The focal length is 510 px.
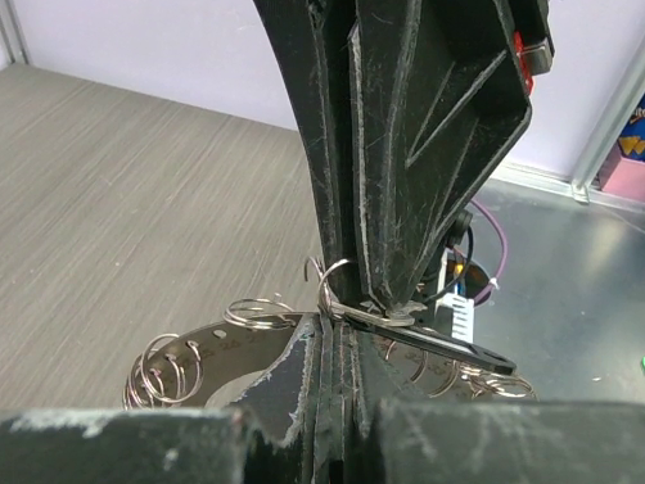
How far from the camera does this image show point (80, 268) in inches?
23.27

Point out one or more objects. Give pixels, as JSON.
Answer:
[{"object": "keyring", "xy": [330, 292]}]

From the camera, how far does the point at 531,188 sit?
2.670 feet

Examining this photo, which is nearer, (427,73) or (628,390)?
(427,73)

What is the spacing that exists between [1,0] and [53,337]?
0.650 metres

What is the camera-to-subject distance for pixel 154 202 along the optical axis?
0.692 m

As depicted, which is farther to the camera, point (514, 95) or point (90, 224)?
point (90, 224)

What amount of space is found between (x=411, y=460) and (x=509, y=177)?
2.799 ft

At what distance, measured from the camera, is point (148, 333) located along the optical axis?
537 mm

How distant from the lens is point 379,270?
0.127 metres

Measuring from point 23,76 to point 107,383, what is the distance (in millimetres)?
656

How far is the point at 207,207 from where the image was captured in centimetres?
69.5

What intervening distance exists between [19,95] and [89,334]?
0.522 m

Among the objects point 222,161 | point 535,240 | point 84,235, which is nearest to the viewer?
point 84,235

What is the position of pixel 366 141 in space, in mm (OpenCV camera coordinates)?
(11, -25, 126)

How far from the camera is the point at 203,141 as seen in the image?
0.807 m

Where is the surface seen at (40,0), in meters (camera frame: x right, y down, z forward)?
(-0.460, -0.394, 0.856)

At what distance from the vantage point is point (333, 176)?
0.133 metres
